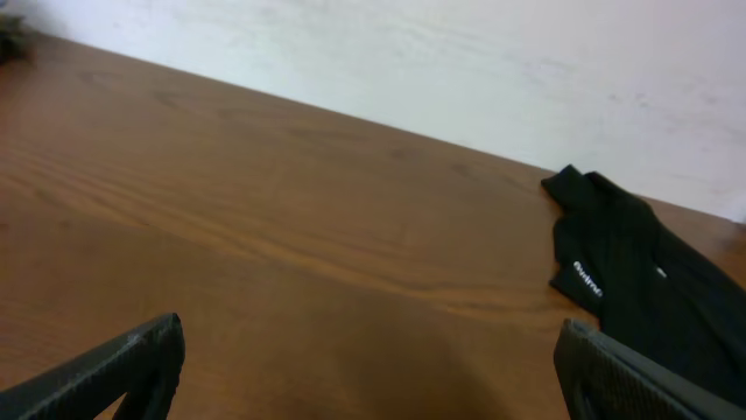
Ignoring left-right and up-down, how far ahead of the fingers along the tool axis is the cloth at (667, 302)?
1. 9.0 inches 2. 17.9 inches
1
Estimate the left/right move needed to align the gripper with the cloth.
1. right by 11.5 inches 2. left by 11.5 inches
1
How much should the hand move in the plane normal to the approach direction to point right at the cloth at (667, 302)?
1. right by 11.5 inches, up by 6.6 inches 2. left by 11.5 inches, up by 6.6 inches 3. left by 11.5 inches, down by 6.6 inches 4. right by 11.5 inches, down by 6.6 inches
4
